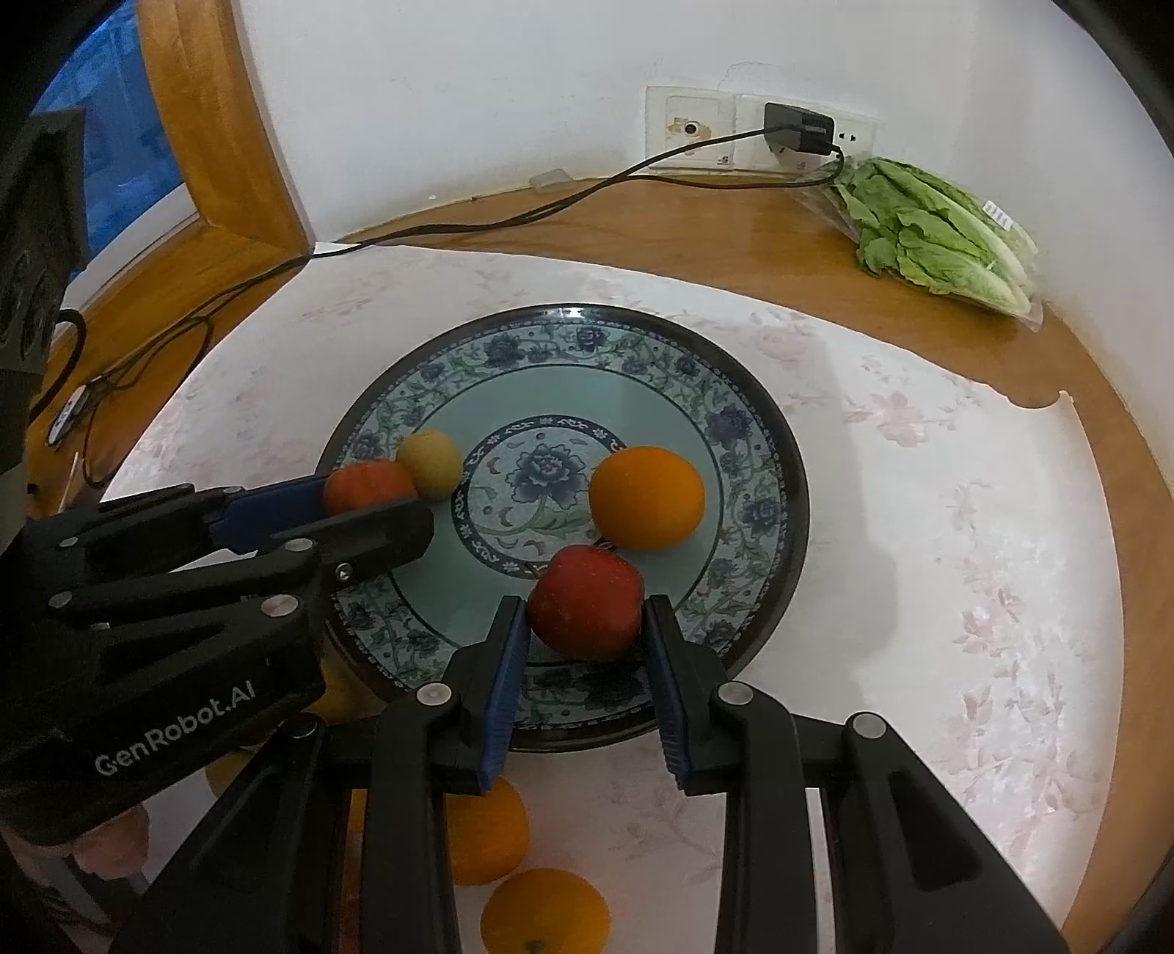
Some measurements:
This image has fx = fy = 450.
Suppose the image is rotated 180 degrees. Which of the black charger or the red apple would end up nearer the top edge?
The red apple

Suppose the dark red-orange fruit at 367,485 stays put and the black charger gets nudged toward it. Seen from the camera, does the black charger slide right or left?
Left

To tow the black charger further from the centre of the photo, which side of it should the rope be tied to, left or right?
Right

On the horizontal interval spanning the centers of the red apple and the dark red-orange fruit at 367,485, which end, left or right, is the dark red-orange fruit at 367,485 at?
Left

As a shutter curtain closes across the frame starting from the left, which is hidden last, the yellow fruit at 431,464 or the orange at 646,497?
The orange

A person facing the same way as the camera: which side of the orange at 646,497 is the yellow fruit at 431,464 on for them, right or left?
Left

